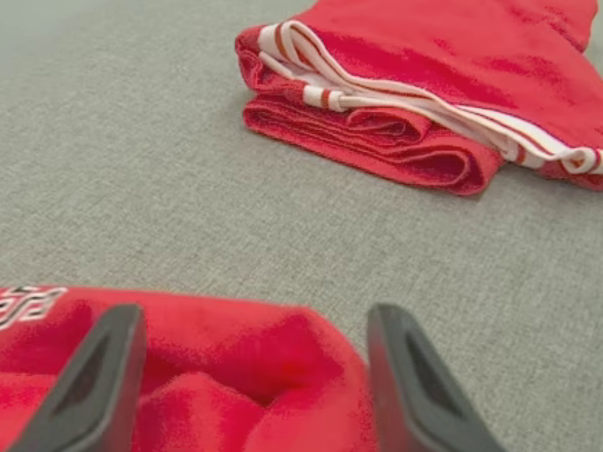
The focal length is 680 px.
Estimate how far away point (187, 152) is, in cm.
32.5
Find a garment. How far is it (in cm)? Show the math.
Position in the image: (422, 79)
Opposite edges: (243, 73), (602, 81)
Size in the image = √((602 − 243)² + (81 − 73)²) = 359 px
True size ≈ 17.9 cm
Depth = focal length × true size ÷ size in the image = 680 × 17.9 ÷ 359 = 33.9 cm
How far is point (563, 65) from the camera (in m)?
0.332
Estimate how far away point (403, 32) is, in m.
0.342
